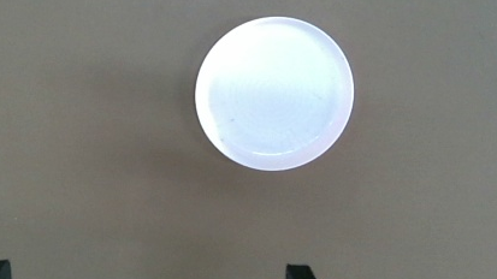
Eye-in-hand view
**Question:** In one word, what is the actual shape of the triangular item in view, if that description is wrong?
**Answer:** Round

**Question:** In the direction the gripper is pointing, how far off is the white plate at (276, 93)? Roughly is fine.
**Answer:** 0.41 metres.

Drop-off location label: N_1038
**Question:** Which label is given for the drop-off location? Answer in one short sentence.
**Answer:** The drop-off location label is N_1038.

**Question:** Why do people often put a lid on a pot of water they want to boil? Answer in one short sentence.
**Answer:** A lid traps heat so the water boils faster.

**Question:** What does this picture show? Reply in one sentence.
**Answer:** A round white plate, or a similar shallow dish, lies on a plain brownish-grey surface, with small dark tips showing at the bottom edge.

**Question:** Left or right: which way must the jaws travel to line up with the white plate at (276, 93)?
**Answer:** Right.

